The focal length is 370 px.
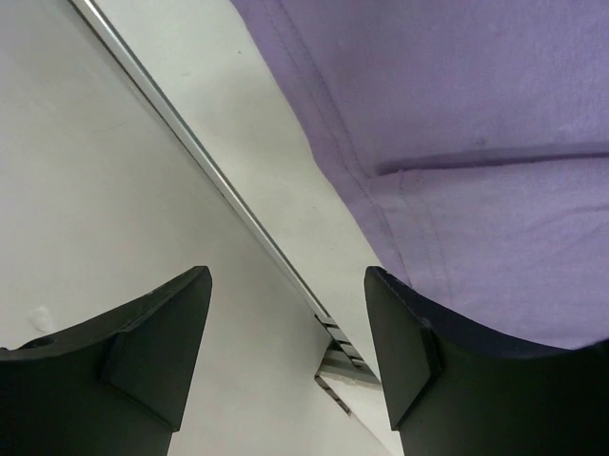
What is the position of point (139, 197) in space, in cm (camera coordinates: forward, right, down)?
(26.2, -11.2, -2.6)

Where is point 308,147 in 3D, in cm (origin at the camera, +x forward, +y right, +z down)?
(16.5, 0.5, -3.8)

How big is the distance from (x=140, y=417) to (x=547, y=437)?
0.265 ft

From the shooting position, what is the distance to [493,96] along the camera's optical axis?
11.5cm

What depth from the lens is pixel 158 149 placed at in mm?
270

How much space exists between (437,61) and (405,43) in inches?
0.44

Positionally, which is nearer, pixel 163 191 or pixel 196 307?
pixel 196 307

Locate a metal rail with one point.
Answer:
(220, 181)

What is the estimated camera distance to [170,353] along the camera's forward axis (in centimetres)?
10.5

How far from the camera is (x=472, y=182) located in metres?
0.138

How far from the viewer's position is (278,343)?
0.365m

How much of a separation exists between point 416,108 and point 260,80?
6.3 centimetres

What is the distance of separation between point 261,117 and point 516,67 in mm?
98

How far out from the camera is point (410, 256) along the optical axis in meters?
0.182

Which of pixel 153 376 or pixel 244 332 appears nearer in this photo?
pixel 153 376

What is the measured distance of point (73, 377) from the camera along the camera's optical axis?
6.1cm

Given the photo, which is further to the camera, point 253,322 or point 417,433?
point 253,322

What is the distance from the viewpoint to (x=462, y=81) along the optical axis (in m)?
0.116
